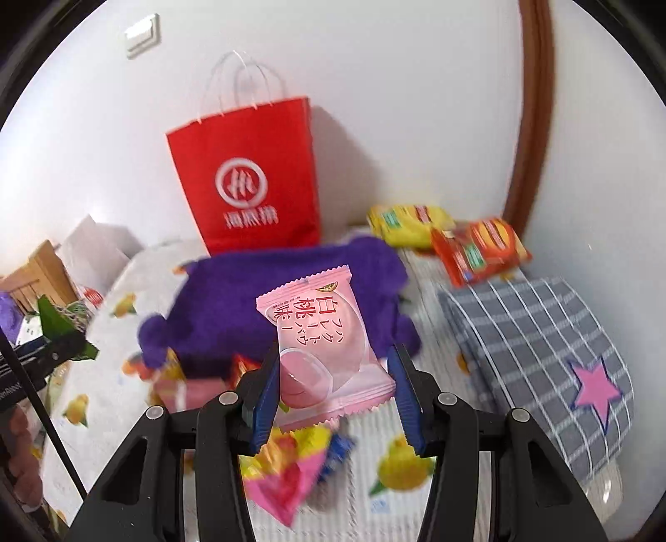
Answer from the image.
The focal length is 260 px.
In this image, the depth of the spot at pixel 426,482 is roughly 0.180 m.
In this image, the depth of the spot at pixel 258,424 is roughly 0.066 m.
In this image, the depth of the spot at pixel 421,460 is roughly 0.200 m.
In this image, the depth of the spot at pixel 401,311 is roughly 0.352 m.
